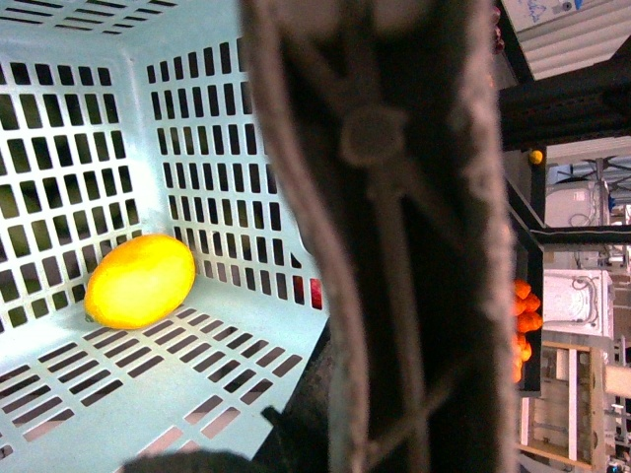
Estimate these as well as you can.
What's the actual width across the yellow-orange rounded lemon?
8.9 centimeters.
